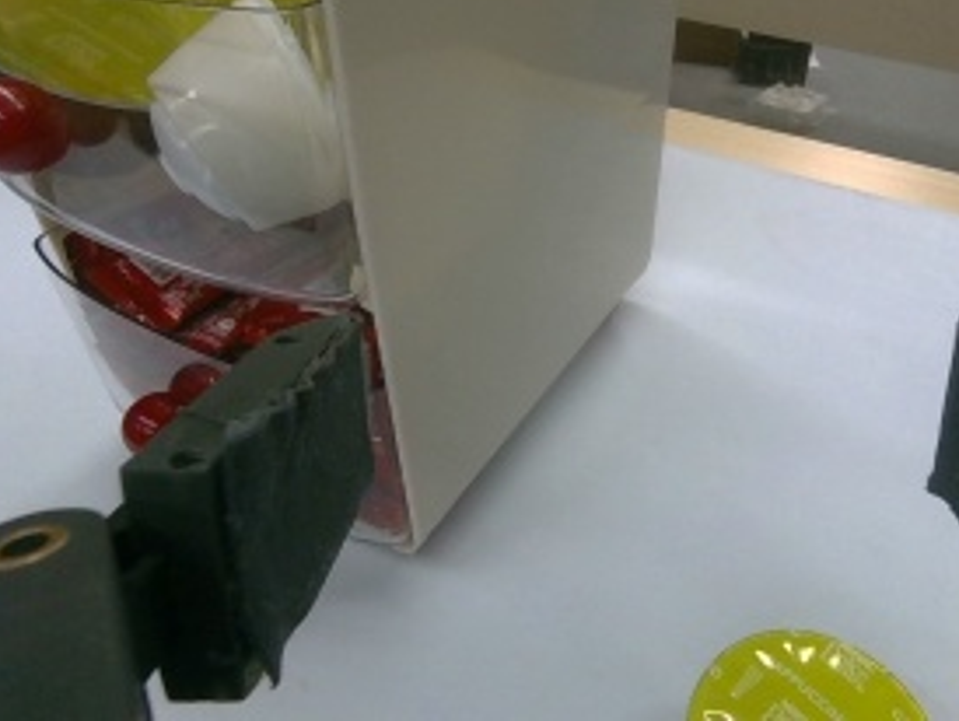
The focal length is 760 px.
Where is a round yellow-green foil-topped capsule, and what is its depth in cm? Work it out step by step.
Location: (803, 680)
Edge pixels: (705, 675), (894, 675)
Span in pixels = 894 - 705 = 189 px
Physical span: about 4.2 cm
Depth = focal length * physical span / span in pixels = 760 * 4.2 / 189 = 16.9 cm
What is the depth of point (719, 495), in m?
0.25
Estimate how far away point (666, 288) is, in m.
0.33
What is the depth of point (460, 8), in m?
0.14
